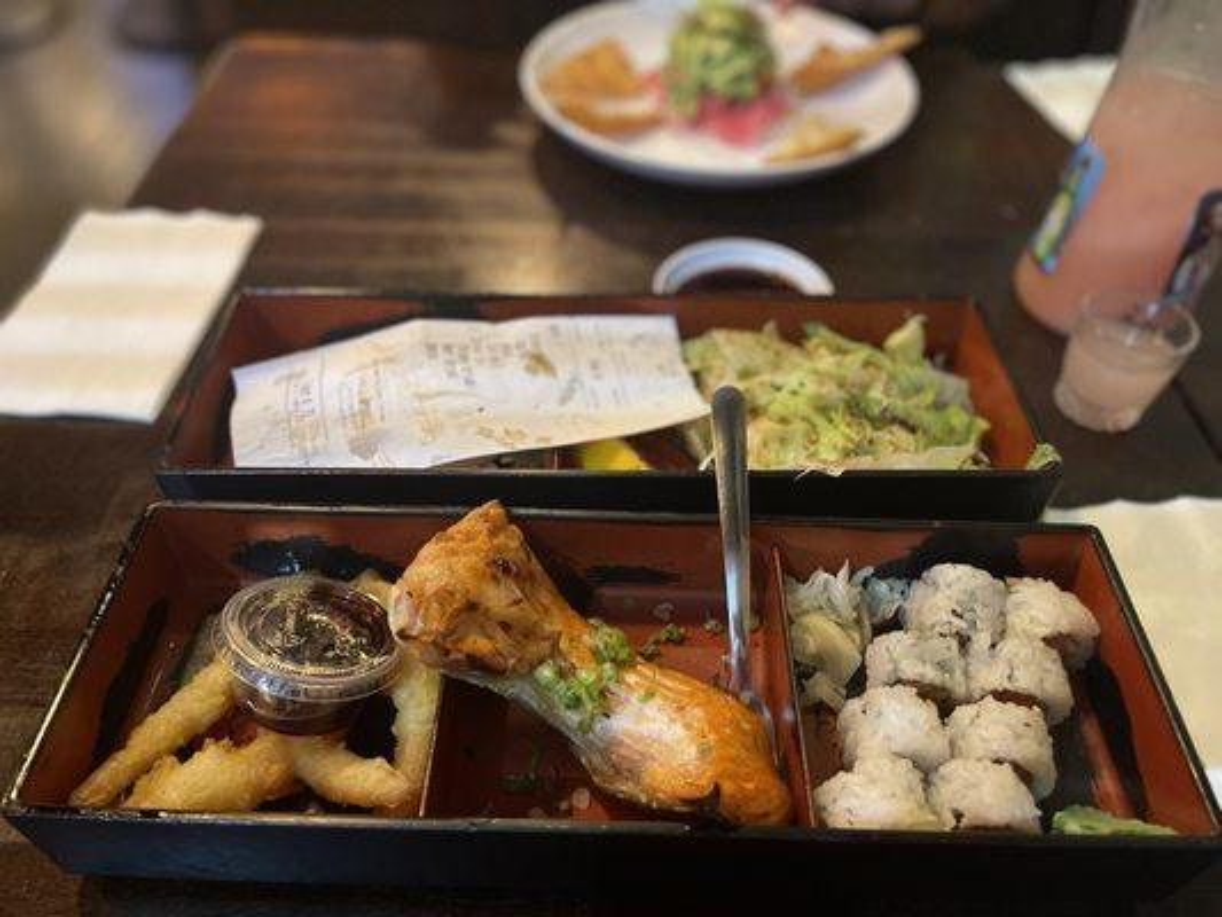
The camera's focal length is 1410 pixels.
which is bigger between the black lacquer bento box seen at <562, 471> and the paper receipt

black lacquer bento box

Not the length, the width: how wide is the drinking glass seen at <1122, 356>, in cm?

6.3

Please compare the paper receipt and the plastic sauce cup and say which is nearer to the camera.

plastic sauce cup

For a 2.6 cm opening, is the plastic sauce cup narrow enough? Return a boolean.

False

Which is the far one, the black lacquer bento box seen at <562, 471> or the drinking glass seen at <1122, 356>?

drinking glass

